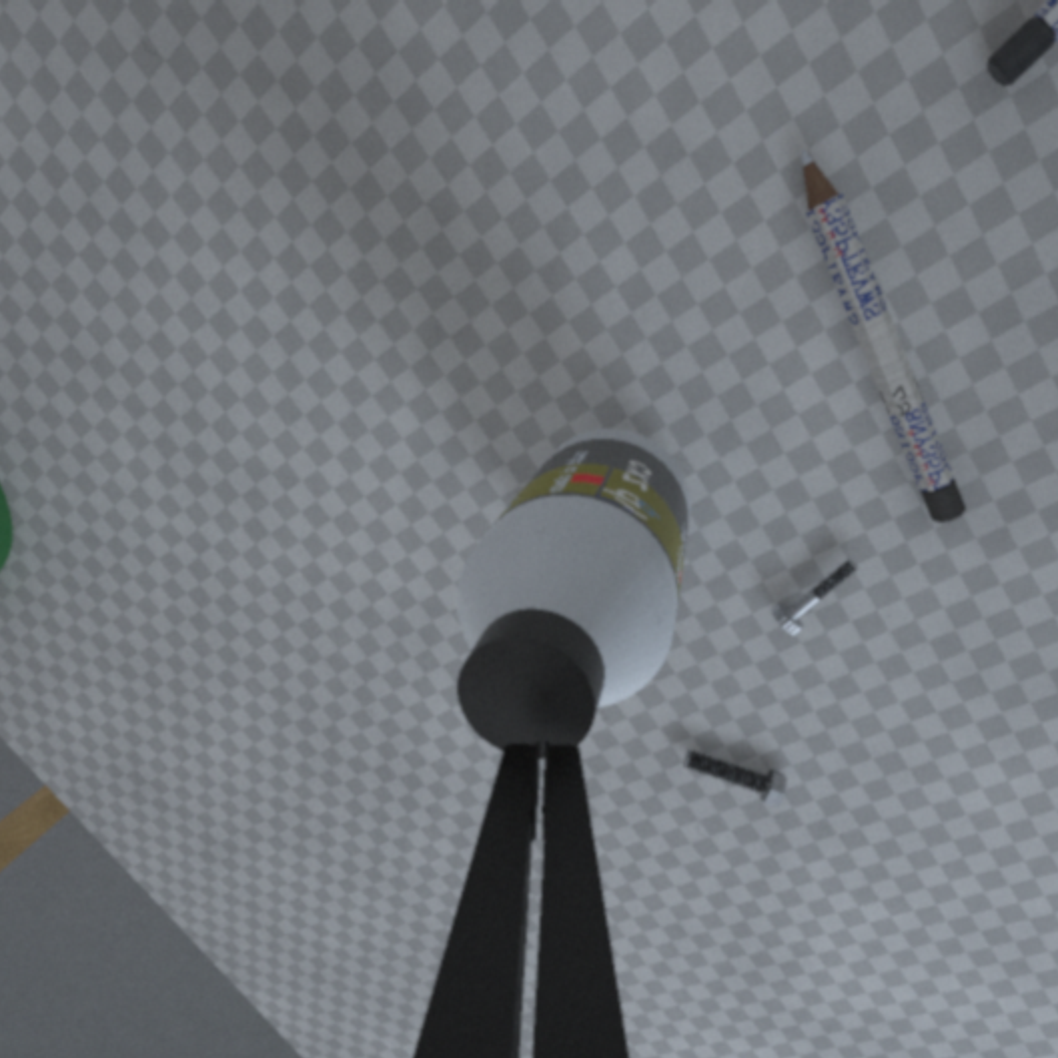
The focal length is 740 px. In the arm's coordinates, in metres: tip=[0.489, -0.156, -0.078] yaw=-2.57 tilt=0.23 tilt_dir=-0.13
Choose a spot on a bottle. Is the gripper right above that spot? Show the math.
Bottle: at (574, 590)
Spot straight below the gripper: (550, 735)
Offset right in the image ≈ 0.001 m
Offset up in the image ≈ 0.024 m
Image right, in the arm's axes = (cos(yaw), sin(yaw)) = (cos(-2.57), sin(-2.57)) = (-0.841, -0.541)
Image up, in the arm's axes = (-sin(yaw), cos(yaw)) = (0.541, -0.841)
Move = offset right * image right + offset up * image up = 0.001 * (-0.841, -0.541) + 0.024 * (0.541, -0.841) = (0.012, -0.021) m
Goal = tip + move = (0.489, -0.156) + (0.012, -0.021) = (0.501, -0.177) m
Length of the move = sqrt(0.012^2 + (-0.021)^2) = 0.024 m
Lined up (within 0.02 m)? 0.024 >= 0.02, so no
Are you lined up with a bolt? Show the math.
Bolt: at (810, 598)
Spot straight below the gripper: (550, 735)
Offset right in the image ≈ 0.065 m
Offset up in the image ≈ -0.018 m, after correcting for the viewing angle (in raw pixels, the point is above the landing spot)
Image right, in the arm's axes = (cos(yaw), sin(yaw)) = (cos(-2.57), sin(-2.57)) = (-0.841, -0.541)
Image up, in the arm's axes = (-sin(yaw), cos(yaw)) = (0.541, -0.841)
Move = offset right * image right + offset up * image up = 0.065 * (-0.841, -0.541) + (-0.018) * (0.541, -0.841) = (-0.064, -0.020) m
Goal = tip + move = (0.489, -0.156) + (-0.064, -0.020) = (0.425, -0.176) m
Length of the move = sqrt((-0.064)^2 + (-0.020)^2) = 0.067 m
Lined up (within 0.02 m)? 0.067 >= 0.02, so no
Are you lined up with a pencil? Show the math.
Pencil: at (880, 343)
Spot straight below the gripper: (550, 735)
Offset right in the image ≈ 0.074 m
Offset up in the image ≈ 0.068 m
Image right, in the arm's axes = (cos(yaw), sin(yaw)) = (cos(-2.57), sin(-2.57)) = (-0.841, -0.541)
Image up, in the arm's axes = (-sin(yaw), cos(yaw)) = (0.541, -0.841)
Move = offset right * image right + offset up * image up = 0.074 * (-0.841, -0.541) + 0.068 * (0.541, -0.841) = (-0.025, -0.097) m
Goal = tip + move = (0.489, -0.156) + (-0.025, -0.097) = (0.464, -0.253) m
Length of the move = sqrt((-0.025)^2 + (-0.097)^2) = 0.100 m
Lined up (within 0.02 m)? 0.100 >= 0.02, so no
